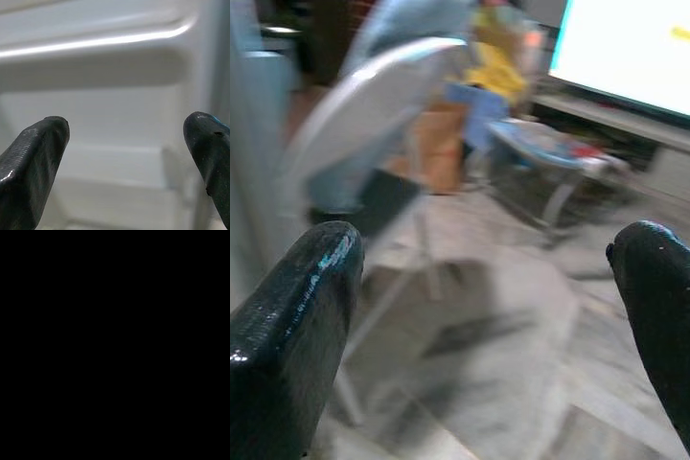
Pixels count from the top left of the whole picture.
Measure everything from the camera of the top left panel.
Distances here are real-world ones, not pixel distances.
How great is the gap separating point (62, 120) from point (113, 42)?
4.15 inches

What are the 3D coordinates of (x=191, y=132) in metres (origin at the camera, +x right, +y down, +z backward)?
(0.037, 0.009, -0.094)

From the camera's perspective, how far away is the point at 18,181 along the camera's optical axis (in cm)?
5.8

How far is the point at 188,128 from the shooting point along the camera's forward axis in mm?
99

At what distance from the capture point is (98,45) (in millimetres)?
180

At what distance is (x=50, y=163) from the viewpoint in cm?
7.9

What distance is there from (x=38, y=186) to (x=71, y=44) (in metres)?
0.150

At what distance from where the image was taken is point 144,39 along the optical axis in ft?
0.547

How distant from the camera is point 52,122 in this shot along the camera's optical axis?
0.086m

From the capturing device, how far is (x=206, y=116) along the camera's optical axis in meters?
0.089

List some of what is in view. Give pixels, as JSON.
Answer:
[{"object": "white door shelves", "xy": [104, 96]}]

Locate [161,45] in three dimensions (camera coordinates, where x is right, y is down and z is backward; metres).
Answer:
(0.040, -0.059, -0.166)

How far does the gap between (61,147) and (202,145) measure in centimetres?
6.4

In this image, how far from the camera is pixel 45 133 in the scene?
0.075m

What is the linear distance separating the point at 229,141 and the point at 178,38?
11.7 cm
